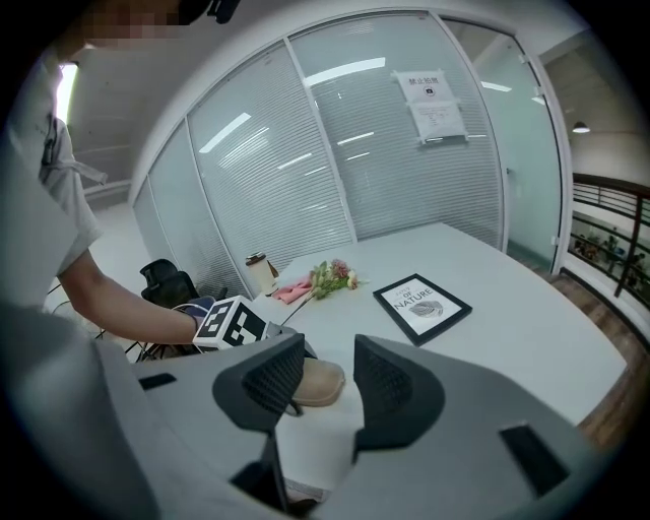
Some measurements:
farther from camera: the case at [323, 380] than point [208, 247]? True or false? False.
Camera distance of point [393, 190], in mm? 810 millimeters.
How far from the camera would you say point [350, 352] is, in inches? 11.0 inches.
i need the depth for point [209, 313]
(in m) 0.171 meters.
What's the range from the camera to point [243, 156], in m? 0.884 meters.
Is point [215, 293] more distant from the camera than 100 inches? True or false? False.
